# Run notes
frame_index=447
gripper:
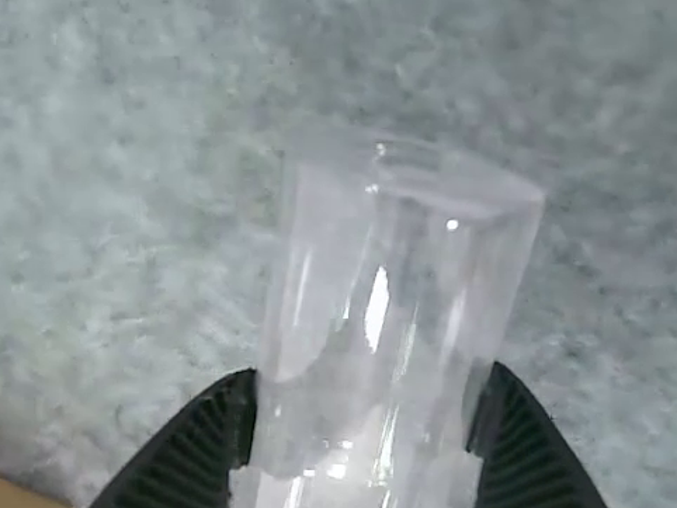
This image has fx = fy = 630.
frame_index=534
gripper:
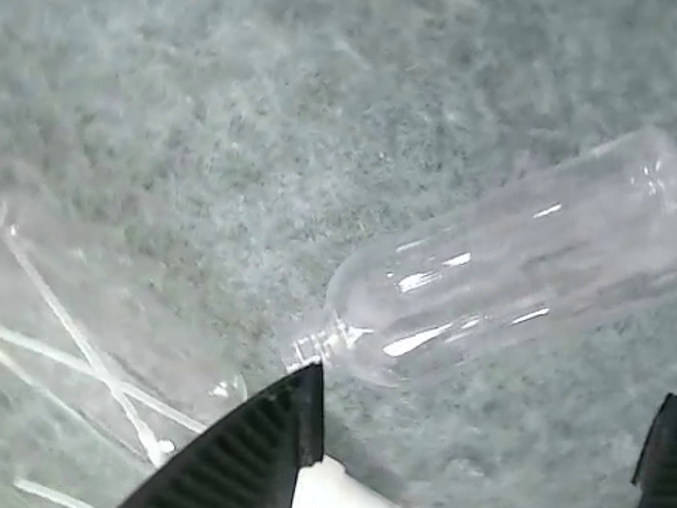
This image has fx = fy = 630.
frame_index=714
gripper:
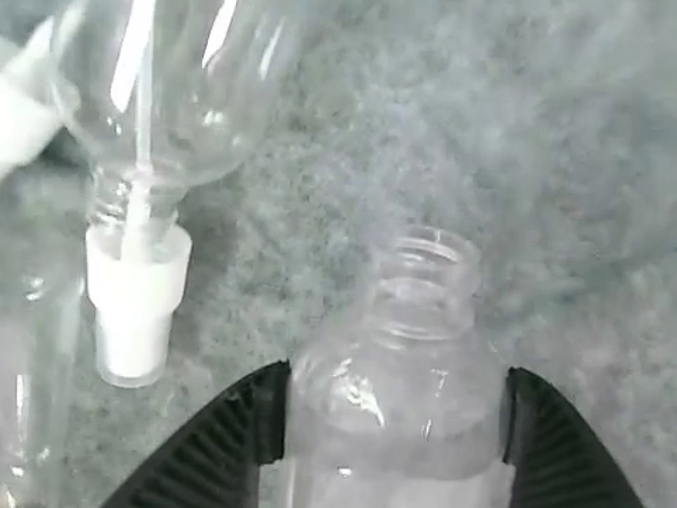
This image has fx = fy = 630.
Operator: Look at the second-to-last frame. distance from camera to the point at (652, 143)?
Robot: The depth is 169 millimetres.
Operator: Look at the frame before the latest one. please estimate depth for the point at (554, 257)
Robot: Estimated at 182 millimetres.
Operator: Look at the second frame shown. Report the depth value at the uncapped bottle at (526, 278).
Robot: Its depth is about 185 millimetres.
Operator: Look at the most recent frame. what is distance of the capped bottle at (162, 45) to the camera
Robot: Its depth is about 142 millimetres.
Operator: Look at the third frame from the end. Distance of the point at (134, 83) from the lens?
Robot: It's 175 millimetres away.
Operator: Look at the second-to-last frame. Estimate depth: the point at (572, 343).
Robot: About 187 millimetres.
